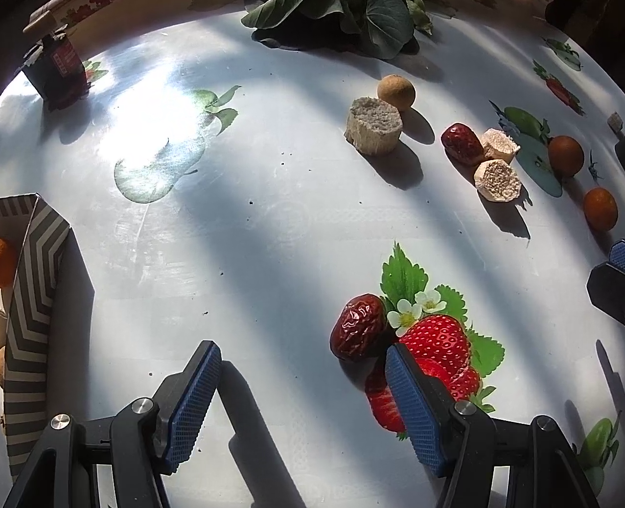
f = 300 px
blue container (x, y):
not found
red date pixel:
(x=357, y=327)
